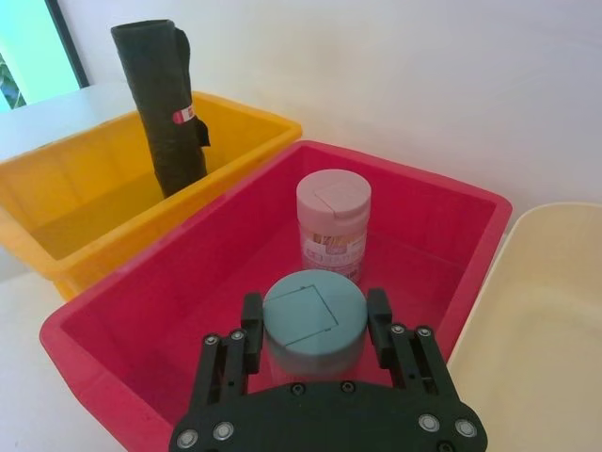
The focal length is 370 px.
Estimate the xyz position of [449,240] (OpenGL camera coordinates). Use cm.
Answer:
(11.1, -1.1, -28.0)

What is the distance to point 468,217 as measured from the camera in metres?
0.260

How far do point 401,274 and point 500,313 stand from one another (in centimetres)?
7.2

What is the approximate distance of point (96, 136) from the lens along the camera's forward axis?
0.352 metres

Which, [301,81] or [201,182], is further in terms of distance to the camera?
[301,81]

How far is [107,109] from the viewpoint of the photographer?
0.550 metres

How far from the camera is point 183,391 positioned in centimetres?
22.2

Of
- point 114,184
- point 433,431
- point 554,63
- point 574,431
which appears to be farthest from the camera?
point 114,184

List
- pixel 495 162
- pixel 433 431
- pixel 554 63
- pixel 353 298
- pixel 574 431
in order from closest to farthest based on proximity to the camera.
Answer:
pixel 433 431 → pixel 353 298 → pixel 574 431 → pixel 554 63 → pixel 495 162

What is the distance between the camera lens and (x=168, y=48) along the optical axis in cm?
27.7

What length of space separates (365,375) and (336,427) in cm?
13.1

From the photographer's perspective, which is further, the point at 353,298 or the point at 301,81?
the point at 301,81

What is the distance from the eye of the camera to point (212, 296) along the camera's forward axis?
272 millimetres

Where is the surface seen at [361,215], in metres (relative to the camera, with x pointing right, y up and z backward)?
(0.037, 0.007, -0.233)

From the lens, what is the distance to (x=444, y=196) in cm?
26.3

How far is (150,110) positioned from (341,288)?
0.225m

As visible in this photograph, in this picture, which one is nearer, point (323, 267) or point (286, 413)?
point (286, 413)

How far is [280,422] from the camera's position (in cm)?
10.1

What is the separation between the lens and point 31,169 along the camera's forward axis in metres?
0.323

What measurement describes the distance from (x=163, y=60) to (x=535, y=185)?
309mm

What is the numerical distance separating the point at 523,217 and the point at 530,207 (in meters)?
0.100

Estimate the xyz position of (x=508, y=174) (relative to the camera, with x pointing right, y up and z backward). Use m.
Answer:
(0.172, 0.043, -0.307)

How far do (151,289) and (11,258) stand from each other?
0.184m
